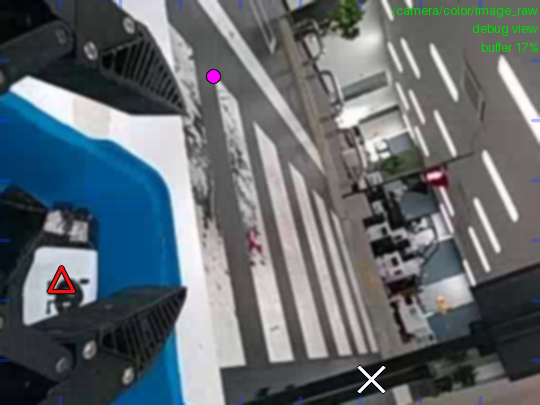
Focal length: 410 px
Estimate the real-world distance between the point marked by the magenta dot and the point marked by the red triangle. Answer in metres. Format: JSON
{"answer_m": 3.28}
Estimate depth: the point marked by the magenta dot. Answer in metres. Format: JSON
{"answer_m": 3.38}
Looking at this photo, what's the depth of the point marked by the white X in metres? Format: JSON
{"answer_m": 1.39}
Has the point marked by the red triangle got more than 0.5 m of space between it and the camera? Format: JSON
{"answer": false}
